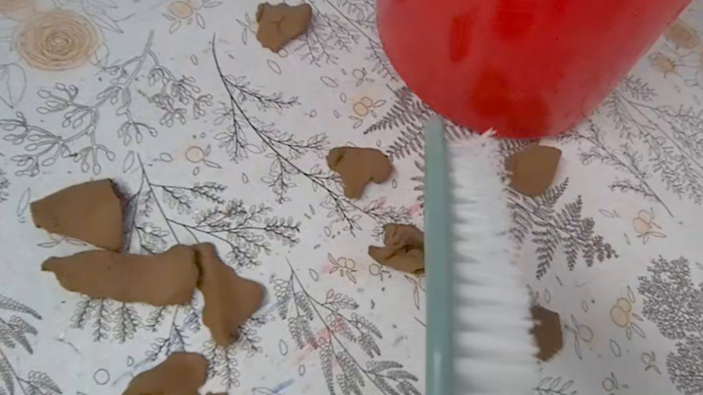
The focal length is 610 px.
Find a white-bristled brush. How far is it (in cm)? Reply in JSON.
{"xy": [487, 292], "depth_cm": 11.8}
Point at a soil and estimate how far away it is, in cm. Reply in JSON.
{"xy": [124, 274], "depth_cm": 27.5}
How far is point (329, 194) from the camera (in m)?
0.326
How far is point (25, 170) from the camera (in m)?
0.291
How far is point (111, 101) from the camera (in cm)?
31.8
